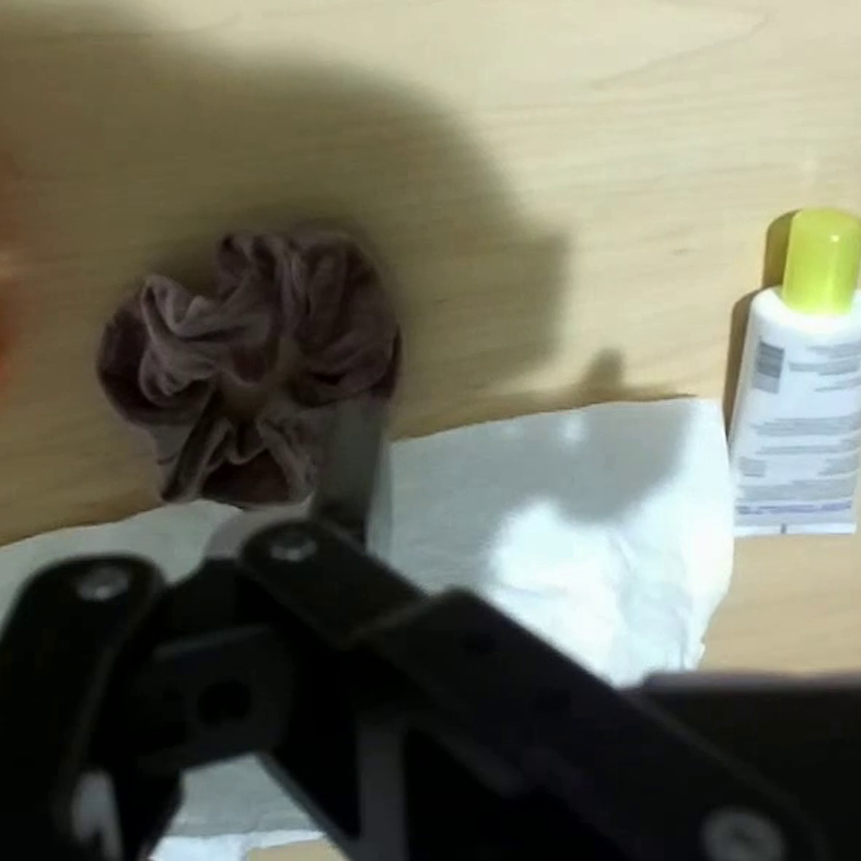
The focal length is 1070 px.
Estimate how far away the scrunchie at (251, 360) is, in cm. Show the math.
Physical size ≈ 8.6 cm
Opposite edges: (150, 433), (392, 303)
Size in pixels = √((392 − 150)² + (433 − 303)²) = 275 px
Depth = focal length × physical size / size in pixels = 1070 × 8.6 / 275 = 33.5 cm
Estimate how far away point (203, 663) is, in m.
0.11
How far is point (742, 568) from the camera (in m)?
0.40
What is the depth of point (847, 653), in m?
0.42
